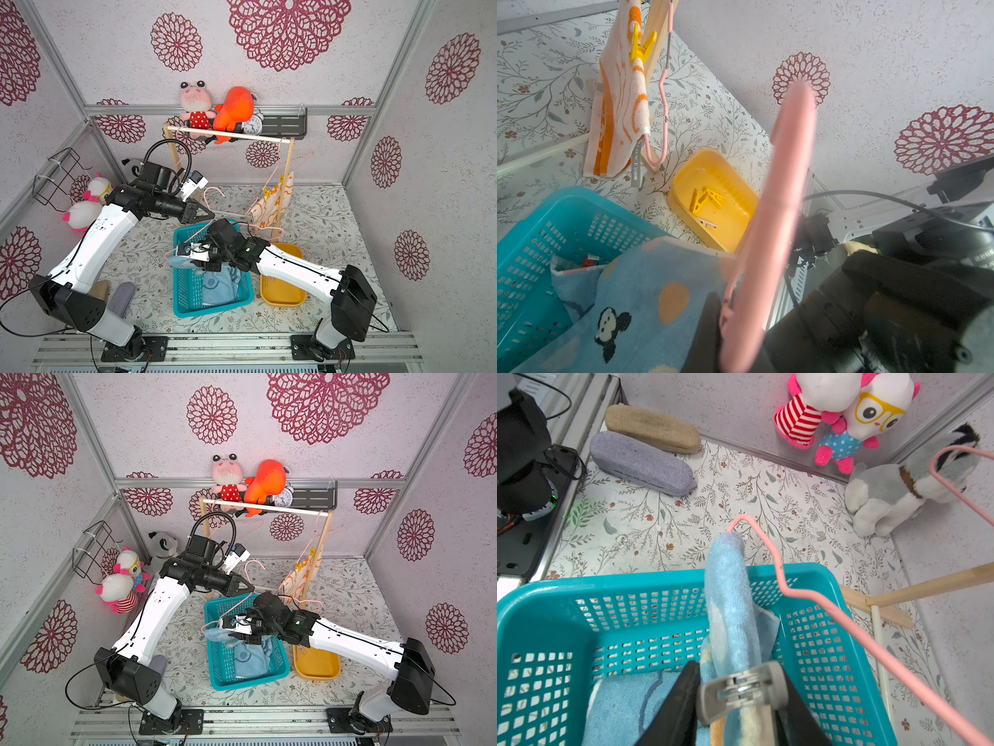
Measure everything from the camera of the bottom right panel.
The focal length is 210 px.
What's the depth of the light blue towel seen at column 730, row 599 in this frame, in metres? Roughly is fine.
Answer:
0.14
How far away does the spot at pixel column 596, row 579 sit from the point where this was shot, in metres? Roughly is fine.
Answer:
0.18
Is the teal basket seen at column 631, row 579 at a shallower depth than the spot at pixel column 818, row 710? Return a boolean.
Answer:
True
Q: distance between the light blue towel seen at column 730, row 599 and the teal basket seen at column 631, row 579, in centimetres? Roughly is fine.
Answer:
11
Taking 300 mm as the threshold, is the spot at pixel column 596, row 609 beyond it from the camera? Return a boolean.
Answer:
False
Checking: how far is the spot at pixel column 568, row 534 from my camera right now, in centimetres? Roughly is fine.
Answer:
28
